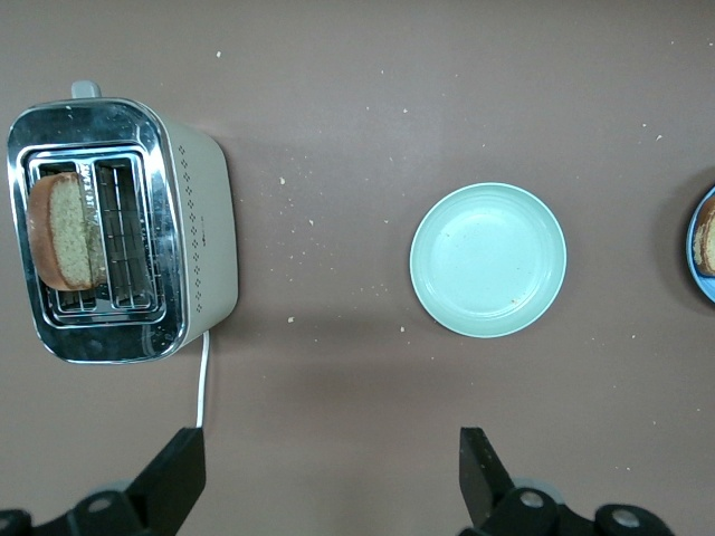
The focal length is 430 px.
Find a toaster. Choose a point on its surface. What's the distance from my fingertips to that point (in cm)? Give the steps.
Where the fingertips would meet: at (333, 436), depth ≈ 16.4 cm
Toaster: at (154, 187), depth ≈ 38.9 cm
Ahead = object depth - fingertip depth = 38.9 - 16.4 = 22.5 cm
Right of the fingertips ≈ -17.6 cm
Down from the fingertips ≈ -14.0 cm
Total distance = √(ahead² + right² + down²) = √(22.5² + (-17.6)² + (-14.0)²) = 31.8 cm
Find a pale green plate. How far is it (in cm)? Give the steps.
Position in the image: (487, 256)
Edges: (410, 260), (565, 260)
Apparent size = 565 - 410 = 155 px
True size ≈ 19.9 cm
Depth = focal length · true size / apparent size = 430 · 19.9 / 155 = 55.2 cm
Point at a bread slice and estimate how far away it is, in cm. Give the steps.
Position in the image: (65, 239)
Edges: (55, 175), (72, 290)
Apparent size = √((72 - 55)² + (290 - 175)²) = 116 px
True size ≈ 9.9 cm
Depth = focal length · true size / apparent size = 430 · 9.9 / 116 = 36.7 cm
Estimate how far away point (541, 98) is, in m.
0.543
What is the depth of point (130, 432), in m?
0.618
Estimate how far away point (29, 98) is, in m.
0.558
